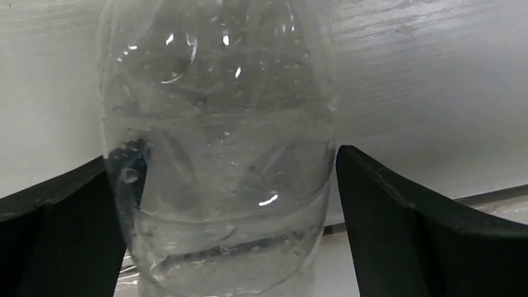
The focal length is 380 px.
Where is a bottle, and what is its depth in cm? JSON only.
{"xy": [218, 82], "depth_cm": 11.6}
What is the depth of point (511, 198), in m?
0.185
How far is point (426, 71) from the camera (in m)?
0.144
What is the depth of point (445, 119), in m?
0.157
